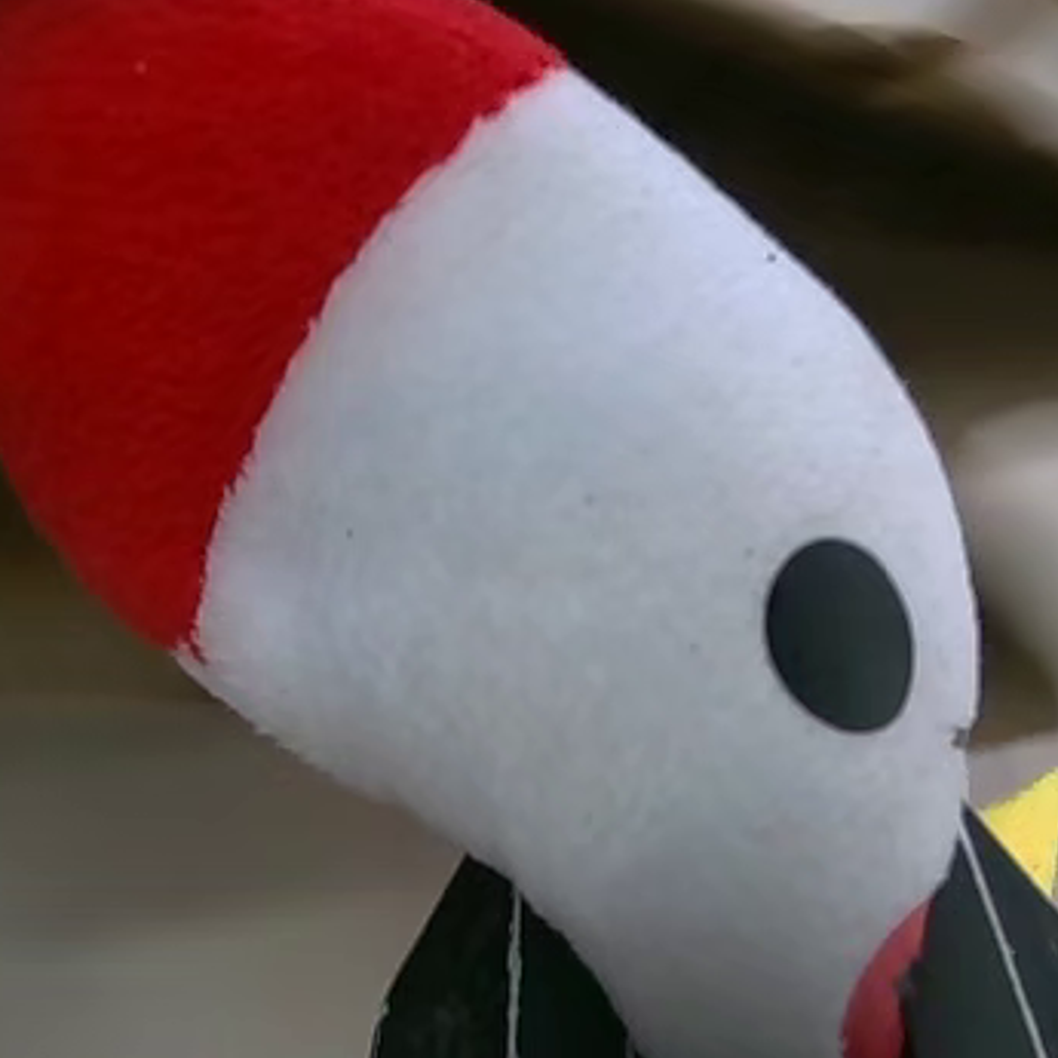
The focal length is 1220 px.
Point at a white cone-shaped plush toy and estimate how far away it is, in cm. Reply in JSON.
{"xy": [391, 378], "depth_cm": 6.0}
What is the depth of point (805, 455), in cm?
6.0
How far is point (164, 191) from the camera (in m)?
0.061
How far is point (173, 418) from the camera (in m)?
0.062
